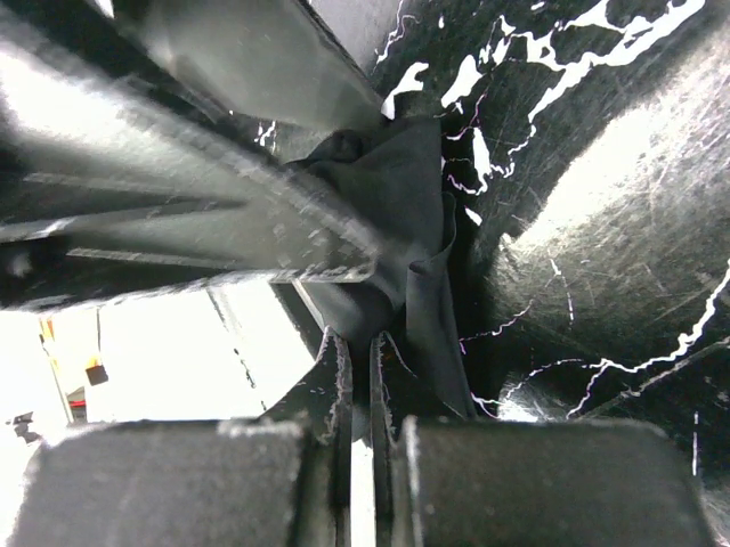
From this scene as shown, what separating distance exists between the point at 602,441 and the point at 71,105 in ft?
0.273

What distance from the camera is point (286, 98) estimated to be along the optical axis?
0.448 feet

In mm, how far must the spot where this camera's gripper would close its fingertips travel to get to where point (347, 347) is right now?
28

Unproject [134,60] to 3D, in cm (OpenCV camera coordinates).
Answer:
(-3.6, -3.4, 6.8)

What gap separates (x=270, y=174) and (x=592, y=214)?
7.2cm

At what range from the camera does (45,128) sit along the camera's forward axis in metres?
0.072

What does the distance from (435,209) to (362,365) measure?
0.048 metres

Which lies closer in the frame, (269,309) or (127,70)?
(127,70)

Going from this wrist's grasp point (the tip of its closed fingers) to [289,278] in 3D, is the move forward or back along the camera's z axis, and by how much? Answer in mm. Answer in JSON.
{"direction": "back", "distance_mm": 41}

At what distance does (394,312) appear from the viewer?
0.432ft

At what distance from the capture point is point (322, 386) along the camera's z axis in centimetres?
9.3

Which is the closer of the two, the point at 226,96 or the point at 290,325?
the point at 226,96

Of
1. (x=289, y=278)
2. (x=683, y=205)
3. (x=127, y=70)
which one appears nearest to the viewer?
(x=127, y=70)

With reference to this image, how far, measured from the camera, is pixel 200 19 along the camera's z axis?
11.8 cm

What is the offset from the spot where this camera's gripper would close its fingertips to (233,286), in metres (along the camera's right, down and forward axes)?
(-0.075, -0.015, 0.101)

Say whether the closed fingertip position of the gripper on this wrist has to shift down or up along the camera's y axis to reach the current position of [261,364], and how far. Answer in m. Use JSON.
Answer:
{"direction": "down", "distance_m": 0.027}

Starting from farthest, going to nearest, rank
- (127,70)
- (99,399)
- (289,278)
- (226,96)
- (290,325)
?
(99,399) → (290,325) → (226,96) → (289,278) → (127,70)

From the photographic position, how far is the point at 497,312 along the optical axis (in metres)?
0.126

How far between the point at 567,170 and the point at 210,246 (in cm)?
8.3

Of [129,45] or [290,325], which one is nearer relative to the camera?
[129,45]

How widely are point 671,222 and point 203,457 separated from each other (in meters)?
0.097

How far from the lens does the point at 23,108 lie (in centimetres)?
6.9

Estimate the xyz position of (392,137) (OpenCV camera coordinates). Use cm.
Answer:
(0.7, -4.0, 12.7)

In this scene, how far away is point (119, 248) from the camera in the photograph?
0.318ft

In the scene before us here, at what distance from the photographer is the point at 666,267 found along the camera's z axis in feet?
0.303

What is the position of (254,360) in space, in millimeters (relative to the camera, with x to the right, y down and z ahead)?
(-63, 45, 245)

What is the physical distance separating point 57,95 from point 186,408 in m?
0.343
